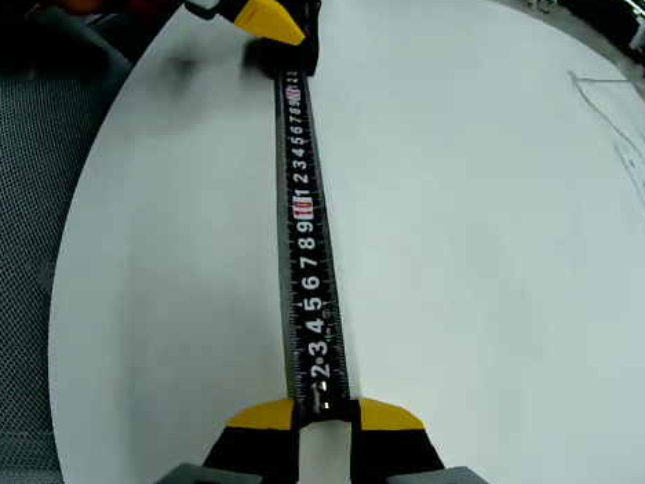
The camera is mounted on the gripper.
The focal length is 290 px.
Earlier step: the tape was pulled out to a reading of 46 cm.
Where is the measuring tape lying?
The measuring tape is stretched out over the white surface.
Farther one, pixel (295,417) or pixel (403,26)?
pixel (403,26)
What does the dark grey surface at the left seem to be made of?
Woven mesh fabric
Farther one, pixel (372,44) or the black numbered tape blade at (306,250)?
pixel (372,44)
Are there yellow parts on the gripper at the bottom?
Yes, the gripper's fingers have yellow parts.
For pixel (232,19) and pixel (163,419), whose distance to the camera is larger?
pixel (232,19)
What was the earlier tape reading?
46 cm
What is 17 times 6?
17 times 6 is 102.
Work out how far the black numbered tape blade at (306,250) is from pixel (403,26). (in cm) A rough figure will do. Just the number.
27
